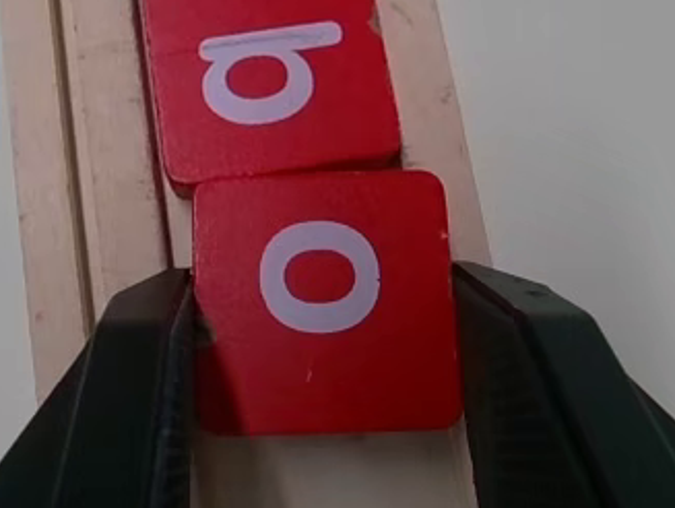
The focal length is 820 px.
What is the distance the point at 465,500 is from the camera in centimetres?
10.5

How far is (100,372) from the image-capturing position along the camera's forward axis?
0.236 ft

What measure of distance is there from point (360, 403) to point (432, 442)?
0.065 feet

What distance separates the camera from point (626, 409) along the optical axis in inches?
2.75

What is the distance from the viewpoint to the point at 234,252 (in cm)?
9.2

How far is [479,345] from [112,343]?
0.127 feet

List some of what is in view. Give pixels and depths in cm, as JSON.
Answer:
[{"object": "letter blocks", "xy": [271, 71], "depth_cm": 10.3}]

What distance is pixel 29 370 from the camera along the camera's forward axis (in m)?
0.120

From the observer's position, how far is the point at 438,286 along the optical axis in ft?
0.307

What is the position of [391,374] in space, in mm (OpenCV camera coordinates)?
(6, 13, 91)

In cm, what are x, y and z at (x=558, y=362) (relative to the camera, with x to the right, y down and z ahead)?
(1.9, 0.9, 7.4)

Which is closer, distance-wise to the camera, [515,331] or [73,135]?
[515,331]

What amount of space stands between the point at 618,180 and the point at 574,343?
6.4 cm

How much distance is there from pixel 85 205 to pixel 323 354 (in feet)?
0.132

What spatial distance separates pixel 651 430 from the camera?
69 mm

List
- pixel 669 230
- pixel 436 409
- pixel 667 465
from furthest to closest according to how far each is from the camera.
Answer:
pixel 669 230 > pixel 436 409 > pixel 667 465

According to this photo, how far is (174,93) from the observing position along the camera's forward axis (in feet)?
0.330

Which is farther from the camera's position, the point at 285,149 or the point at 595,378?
the point at 285,149
